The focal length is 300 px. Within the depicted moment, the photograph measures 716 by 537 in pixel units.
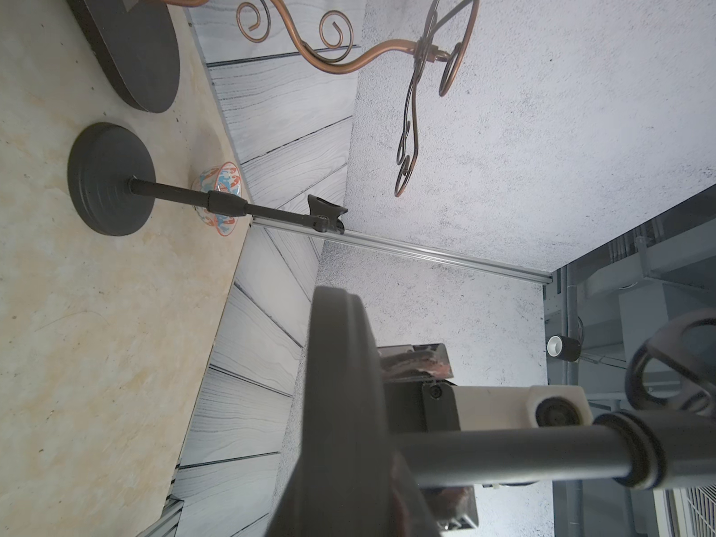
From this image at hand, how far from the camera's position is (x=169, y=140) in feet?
1.401

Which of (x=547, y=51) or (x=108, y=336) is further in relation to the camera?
(x=547, y=51)

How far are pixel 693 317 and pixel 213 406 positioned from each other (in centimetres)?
84.7

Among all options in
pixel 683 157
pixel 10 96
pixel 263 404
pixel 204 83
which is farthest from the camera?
pixel 263 404

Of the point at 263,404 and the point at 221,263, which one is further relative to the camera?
the point at 263,404

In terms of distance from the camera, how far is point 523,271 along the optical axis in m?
0.995

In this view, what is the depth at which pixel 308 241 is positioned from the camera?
0.941 m

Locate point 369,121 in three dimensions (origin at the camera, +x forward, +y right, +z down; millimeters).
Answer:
(598, 21, -264)

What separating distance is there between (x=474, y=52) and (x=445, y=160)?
8.09 inches

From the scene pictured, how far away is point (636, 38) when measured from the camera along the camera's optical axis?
443mm

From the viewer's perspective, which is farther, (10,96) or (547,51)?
(547,51)

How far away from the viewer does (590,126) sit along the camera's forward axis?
1.833ft

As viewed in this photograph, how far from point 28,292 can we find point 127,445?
0.294 metres

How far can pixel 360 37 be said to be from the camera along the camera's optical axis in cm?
47.0

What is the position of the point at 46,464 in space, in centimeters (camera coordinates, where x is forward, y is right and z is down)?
(29.7, -34.0, 19.9)

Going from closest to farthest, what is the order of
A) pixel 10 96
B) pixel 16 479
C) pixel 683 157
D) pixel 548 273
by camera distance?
pixel 10 96, pixel 16 479, pixel 683 157, pixel 548 273

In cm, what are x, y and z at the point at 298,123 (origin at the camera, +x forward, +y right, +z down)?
(61.7, -12.2, -27.2)

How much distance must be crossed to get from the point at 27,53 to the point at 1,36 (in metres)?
0.018

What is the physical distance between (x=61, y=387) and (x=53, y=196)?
191mm

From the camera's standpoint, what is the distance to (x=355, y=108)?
1.890 ft

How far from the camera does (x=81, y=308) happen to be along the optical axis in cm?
31.7

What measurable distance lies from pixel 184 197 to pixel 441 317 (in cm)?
76.4

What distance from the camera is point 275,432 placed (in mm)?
745
